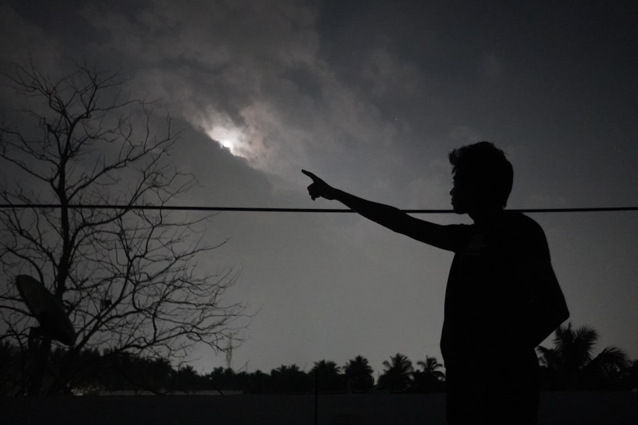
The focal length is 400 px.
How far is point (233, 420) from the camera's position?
137 inches

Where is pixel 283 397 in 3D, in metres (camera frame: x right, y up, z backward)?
(-0.33, -1.71, -3.66)

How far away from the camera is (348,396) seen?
148 inches

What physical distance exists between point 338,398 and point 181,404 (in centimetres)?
140

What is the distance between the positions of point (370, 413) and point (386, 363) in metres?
34.7

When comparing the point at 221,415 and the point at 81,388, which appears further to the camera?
the point at 81,388

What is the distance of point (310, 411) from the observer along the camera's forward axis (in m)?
3.63

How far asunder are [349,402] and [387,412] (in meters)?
0.37

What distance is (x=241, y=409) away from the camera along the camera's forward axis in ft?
11.6

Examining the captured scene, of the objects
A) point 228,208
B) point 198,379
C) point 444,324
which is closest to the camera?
point 444,324

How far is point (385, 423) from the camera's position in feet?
12.2

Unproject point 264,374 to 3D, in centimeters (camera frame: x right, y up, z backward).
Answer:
(-297, -880, -2151)

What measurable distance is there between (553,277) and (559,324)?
11 cm

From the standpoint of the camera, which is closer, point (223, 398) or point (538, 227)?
point (538, 227)

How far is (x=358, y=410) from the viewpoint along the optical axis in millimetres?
3717

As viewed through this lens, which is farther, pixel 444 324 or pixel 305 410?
pixel 305 410

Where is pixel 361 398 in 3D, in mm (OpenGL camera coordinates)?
(399, -1764, -3768)

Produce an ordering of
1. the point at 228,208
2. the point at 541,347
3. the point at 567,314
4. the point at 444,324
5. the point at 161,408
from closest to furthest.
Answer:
the point at 567,314 → the point at 444,324 → the point at 228,208 → the point at 161,408 → the point at 541,347

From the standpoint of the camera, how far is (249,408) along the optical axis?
3.56 metres

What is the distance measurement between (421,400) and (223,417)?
185cm

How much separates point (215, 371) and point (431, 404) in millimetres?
5926

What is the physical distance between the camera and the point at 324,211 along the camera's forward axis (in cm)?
287

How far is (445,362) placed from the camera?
43.0 inches
